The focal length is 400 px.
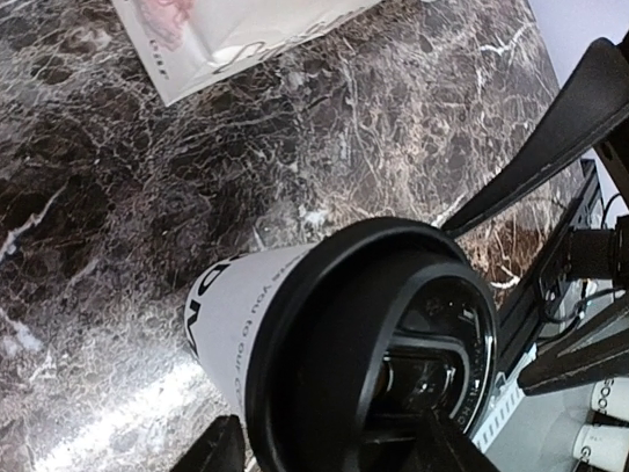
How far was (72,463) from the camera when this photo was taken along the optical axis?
0.478ft

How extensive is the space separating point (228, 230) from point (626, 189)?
0.18 meters

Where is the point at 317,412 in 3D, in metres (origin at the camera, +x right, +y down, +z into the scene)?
(0.001, 0.038, 0.081)

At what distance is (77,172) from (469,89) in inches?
12.13

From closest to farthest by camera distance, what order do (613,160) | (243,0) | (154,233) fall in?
1. (243,0)
2. (613,160)
3. (154,233)

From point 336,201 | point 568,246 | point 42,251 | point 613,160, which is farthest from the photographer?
point 568,246

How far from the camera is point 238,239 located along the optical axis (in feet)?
0.65

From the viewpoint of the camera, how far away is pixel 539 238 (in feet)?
1.27

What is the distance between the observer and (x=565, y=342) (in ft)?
0.39

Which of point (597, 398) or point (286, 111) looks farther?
point (597, 398)

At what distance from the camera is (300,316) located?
0.09 metres

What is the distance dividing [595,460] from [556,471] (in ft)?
0.28

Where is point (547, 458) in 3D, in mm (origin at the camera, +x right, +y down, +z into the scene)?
(330, 322, 441)

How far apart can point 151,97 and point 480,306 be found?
165 millimetres

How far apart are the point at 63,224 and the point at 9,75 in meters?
0.07

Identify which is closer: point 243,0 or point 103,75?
point 243,0

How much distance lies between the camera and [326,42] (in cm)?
22.8

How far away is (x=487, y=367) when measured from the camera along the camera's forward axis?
0.11 m

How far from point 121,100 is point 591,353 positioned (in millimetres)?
214

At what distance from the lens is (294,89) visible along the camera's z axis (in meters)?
0.22

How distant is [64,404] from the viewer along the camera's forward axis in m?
0.15

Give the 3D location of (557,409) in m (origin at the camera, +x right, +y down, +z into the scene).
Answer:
(0.335, 0.244, 0.444)

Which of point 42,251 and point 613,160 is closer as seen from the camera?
point 613,160
